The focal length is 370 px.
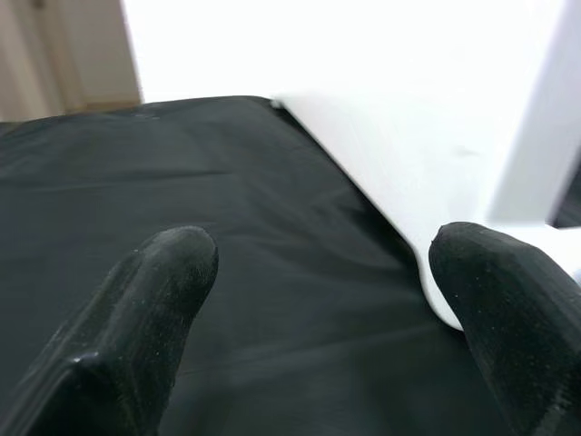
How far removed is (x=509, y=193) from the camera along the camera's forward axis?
161 millimetres

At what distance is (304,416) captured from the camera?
0.169 m

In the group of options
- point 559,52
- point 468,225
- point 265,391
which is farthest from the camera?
point 265,391

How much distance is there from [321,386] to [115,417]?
0.137m

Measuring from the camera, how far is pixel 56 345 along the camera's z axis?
5.8 cm

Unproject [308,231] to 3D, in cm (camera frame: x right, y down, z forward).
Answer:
(1.2, 1.1, 29.4)

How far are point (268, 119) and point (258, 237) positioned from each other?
0.947ft

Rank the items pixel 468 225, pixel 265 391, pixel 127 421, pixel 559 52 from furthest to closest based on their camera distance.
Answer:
pixel 265 391 → pixel 559 52 → pixel 468 225 → pixel 127 421

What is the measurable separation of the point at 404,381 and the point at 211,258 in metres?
0.133

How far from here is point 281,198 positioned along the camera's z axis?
1.117 feet

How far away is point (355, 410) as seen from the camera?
0.560 ft

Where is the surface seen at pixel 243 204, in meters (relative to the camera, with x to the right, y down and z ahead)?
(-0.044, -0.011, 0.331)

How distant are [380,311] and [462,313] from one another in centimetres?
14.0

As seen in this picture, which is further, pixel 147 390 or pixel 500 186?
pixel 500 186

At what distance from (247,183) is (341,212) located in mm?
104

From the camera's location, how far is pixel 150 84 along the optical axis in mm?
584

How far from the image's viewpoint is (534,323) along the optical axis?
0.211 ft

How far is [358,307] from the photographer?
224 millimetres

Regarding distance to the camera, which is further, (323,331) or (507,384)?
(323,331)

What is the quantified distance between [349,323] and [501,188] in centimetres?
10.8

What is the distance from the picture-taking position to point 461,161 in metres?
0.175

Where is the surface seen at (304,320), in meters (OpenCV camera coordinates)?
(0.006, 0.060, 0.216)

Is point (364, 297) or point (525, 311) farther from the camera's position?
point (364, 297)
